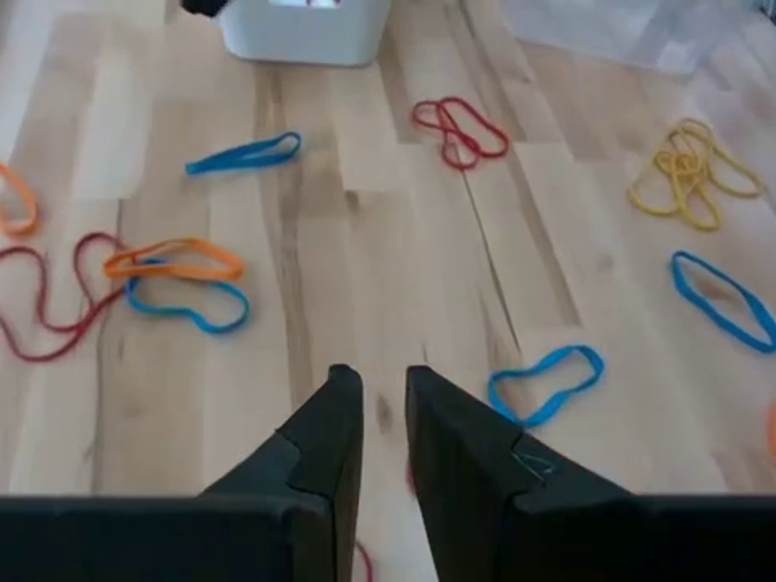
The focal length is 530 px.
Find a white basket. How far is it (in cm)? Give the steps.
Pixel: (285, 31)
Edges: (223, 33), (382, 33)
Size in pixels = 382 - 223 = 159 px
True size ≈ 12.2 cm
Distance from the camera = focal length × true size / size in pixels = 530 × 12.2 / 159 = 40.7 cm
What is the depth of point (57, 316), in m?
0.287
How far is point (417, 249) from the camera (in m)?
0.330
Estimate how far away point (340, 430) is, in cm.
7.5
